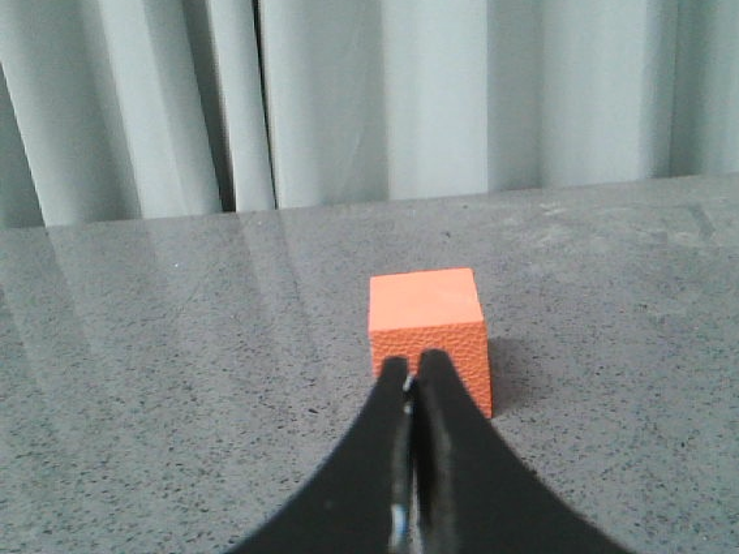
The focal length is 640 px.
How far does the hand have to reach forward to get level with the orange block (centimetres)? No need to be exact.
19 centimetres
